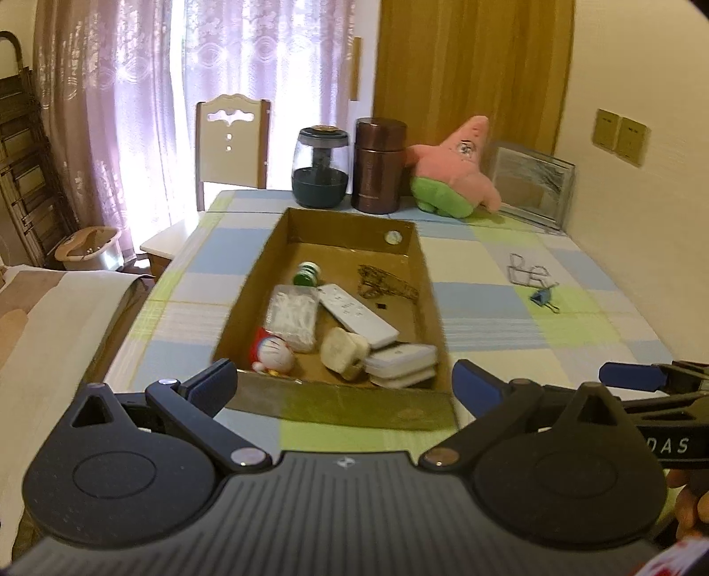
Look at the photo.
Operator: Find the difference in distance from the camera, pixel (152, 194) versus pixel (543, 324). [meters]
Robot: About 1.09 metres further away.
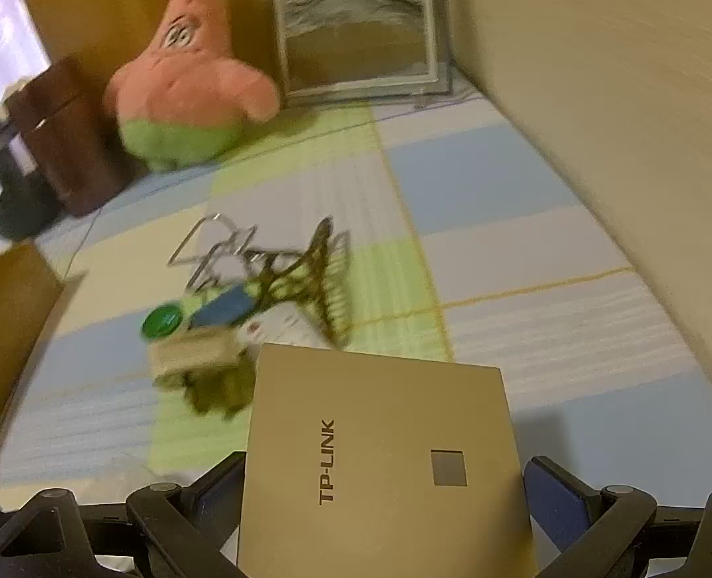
Operator: Find the difference in distance from the camera, pixel (43, 114) versus pixel (530, 116). [meters]
Robot: About 0.10 metres further away.
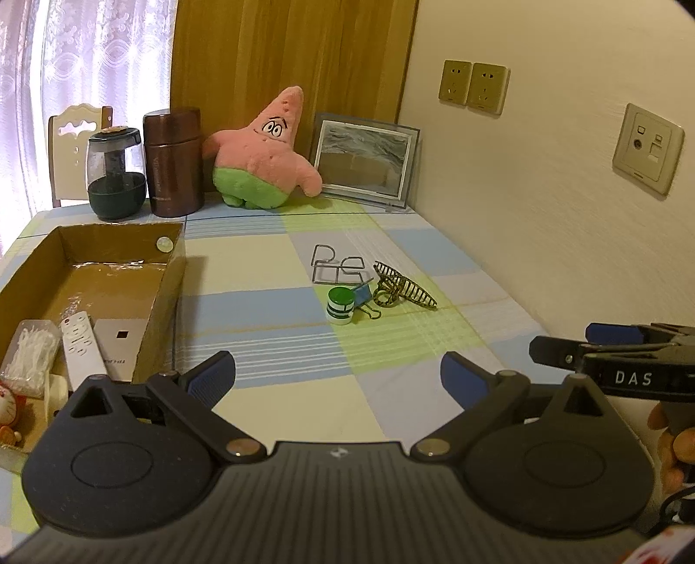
Operator: Find the difference in distance from the camera, pixel (437, 315) versus pixel (94, 385). [meters]
Robot: About 0.33 metres further away.
